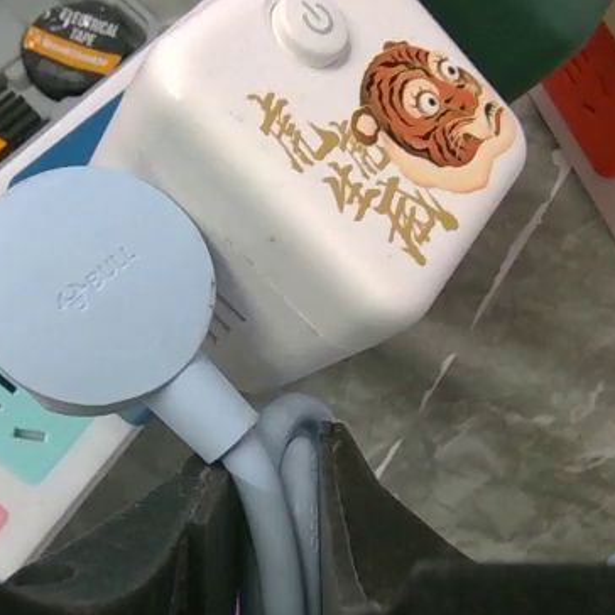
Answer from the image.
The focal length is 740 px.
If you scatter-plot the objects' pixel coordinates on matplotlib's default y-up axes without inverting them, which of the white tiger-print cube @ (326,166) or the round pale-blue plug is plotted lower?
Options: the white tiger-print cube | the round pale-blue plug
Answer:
the white tiger-print cube
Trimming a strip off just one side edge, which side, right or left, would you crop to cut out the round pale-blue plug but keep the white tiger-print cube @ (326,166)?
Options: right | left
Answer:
left
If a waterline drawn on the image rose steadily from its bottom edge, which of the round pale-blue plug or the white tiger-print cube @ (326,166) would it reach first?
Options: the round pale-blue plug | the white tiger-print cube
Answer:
the round pale-blue plug
